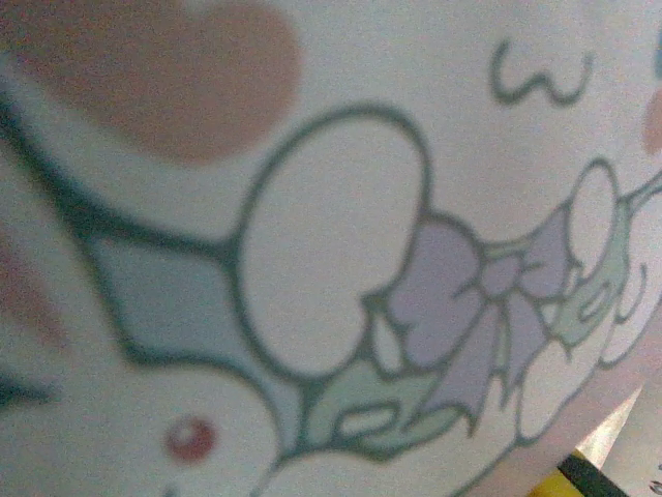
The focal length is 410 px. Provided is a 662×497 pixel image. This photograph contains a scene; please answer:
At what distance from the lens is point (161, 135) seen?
2.3 centimetres

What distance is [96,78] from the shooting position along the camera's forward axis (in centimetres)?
2.1

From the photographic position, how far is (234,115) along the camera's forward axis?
0.03 m

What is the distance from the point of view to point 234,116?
0.98 inches

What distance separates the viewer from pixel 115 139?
22mm

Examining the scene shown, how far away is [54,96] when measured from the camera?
0.02m

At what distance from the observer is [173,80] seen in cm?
2.3

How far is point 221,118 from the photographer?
2.4cm

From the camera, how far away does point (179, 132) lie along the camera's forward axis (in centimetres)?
2.4
